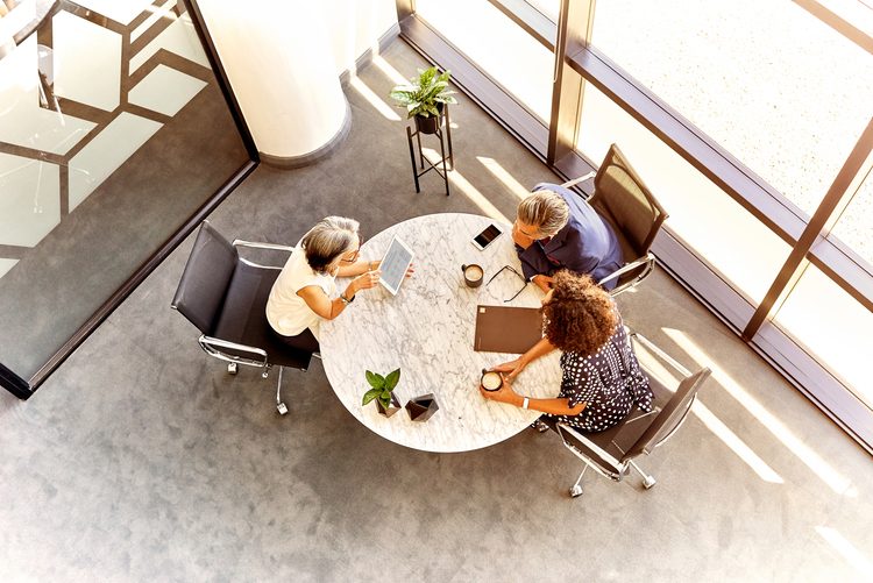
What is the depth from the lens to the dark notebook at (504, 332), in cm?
368.0
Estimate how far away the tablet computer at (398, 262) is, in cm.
381.2
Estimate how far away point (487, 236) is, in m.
3.920
